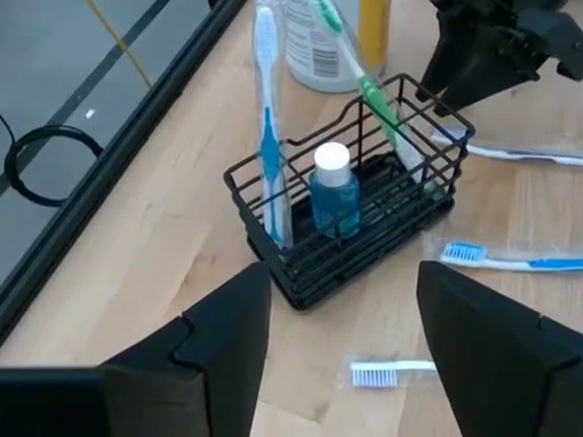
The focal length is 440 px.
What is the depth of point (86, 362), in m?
0.318
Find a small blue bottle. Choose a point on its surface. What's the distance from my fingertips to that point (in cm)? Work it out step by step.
Where the fingertips would meet: pixel (342, 276), depth ≈ 11.0 cm
Small blue bottle: pixel (334, 196), depth ≈ 28.9 cm
Forward = object depth − fingertip depth = 28.9 − 11.0 = 17.9 cm
Right of the fingertips ≈ 1.1 cm
Down from the fingertips ≈ -2.2 cm
Straight-line distance = √(forward² + right² + down²) = √(17.9² + 1.1² + (-2.2)²) = 18.1 cm
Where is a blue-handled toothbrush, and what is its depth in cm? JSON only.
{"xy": [270, 129], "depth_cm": 26.1}
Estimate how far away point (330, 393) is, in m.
0.291
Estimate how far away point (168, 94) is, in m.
0.454
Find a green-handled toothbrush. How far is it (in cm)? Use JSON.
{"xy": [359, 69], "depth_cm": 28.4}
